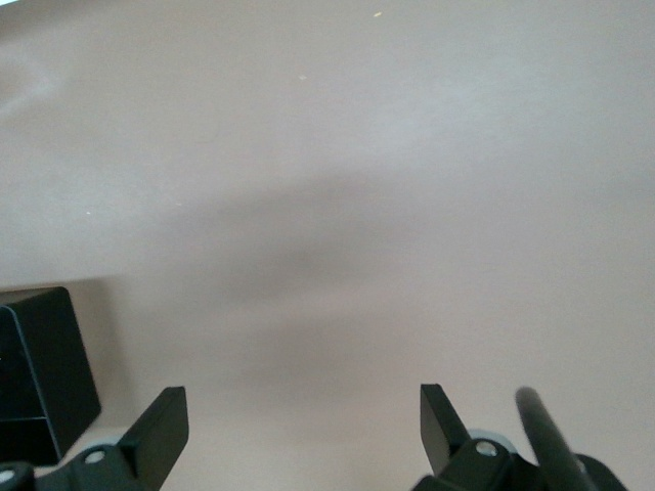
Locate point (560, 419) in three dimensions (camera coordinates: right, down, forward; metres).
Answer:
(0.336, 0.253, 0.573)

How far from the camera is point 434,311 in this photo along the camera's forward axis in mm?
558

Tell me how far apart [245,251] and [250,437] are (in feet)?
1.018

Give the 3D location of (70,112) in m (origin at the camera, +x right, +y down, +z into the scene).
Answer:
(-0.366, -0.190, 0.552)

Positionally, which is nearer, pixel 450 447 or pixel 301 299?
pixel 450 447

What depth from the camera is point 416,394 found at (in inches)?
23.16

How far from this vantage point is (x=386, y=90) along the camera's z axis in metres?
0.501

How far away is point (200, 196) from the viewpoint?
21.98 inches

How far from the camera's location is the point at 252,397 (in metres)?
0.620

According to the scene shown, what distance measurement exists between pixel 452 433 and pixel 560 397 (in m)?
0.564

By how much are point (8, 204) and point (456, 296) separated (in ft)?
2.223

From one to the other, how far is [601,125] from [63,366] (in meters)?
0.799

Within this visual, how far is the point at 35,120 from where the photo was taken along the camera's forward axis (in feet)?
1.839

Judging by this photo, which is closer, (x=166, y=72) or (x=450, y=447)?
(x=450, y=447)

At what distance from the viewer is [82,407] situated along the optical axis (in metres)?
0.603

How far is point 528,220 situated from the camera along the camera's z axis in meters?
0.517

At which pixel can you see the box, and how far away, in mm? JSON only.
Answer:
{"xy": [41, 368], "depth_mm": 531}

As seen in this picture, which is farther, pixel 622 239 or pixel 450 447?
pixel 622 239
